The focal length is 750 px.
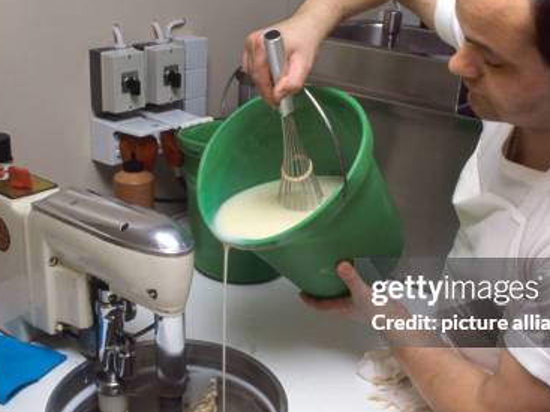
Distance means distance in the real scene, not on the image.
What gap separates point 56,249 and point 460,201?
1.83 feet

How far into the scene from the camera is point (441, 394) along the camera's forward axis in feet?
3.07

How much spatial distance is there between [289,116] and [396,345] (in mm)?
337

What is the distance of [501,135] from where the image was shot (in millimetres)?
1044

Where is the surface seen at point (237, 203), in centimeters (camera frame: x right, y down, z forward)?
(-5, 0, 110)

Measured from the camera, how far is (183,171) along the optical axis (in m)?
1.36

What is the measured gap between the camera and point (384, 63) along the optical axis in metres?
1.28

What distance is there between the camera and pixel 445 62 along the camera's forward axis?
121 cm

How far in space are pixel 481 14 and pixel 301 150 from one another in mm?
370

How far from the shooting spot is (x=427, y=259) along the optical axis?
1.34 metres

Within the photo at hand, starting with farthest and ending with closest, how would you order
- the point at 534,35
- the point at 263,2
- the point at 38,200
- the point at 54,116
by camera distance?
the point at 263,2, the point at 54,116, the point at 38,200, the point at 534,35

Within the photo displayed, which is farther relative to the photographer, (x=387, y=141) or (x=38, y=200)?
(x=387, y=141)

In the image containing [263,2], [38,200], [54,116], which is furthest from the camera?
[263,2]

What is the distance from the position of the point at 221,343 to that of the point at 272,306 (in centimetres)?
13

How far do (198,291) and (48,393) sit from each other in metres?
0.35

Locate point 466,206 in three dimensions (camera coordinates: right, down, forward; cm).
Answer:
(26, 0, 104)

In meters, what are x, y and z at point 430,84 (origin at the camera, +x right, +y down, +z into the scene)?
(0.25, -0.20, 1.23)

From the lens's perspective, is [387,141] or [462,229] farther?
[387,141]

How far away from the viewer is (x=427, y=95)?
1235 mm

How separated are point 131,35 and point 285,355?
2.07 ft

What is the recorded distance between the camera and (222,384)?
1199 mm

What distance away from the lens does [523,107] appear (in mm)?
814

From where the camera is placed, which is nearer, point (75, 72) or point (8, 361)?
point (8, 361)
